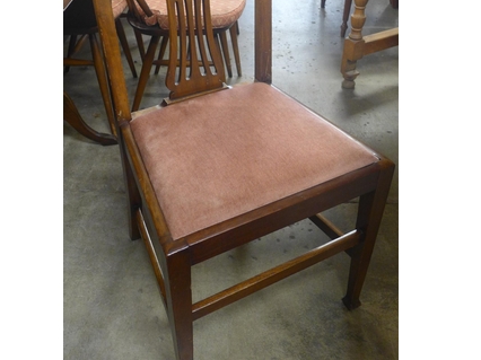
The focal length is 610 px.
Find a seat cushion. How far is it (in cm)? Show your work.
Location: (238, 154)
Edge pixels: (146, 163), (369, 149)
Apparent size = sqrt((369 - 146)**2 + (163 - 149)**2) = 223 px
Real size ~ 45.7 cm
Distance from the camera = focal length * real size / apparent size = 610 * 45.7 / 223 = 125.0 cm
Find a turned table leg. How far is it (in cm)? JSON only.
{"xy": [360, 3], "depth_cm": 224.6}
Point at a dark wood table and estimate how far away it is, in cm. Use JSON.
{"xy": [81, 25], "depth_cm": 185.8}
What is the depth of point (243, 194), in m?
1.174
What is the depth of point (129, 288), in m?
1.524
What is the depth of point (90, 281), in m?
1.540
